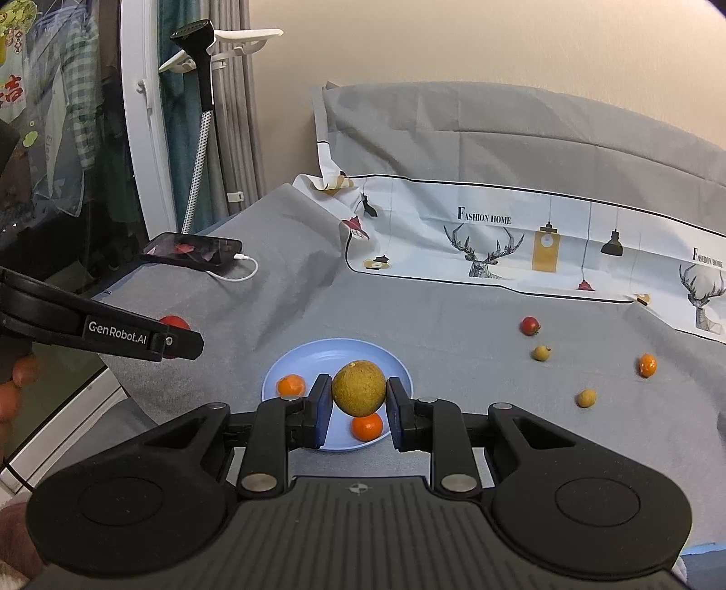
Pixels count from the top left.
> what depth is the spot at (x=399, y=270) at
29.0in
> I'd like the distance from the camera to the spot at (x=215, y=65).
25.9in
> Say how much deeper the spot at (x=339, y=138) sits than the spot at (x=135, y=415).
17.6in
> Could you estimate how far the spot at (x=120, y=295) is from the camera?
14.2in
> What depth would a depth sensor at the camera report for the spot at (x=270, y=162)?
43.1in
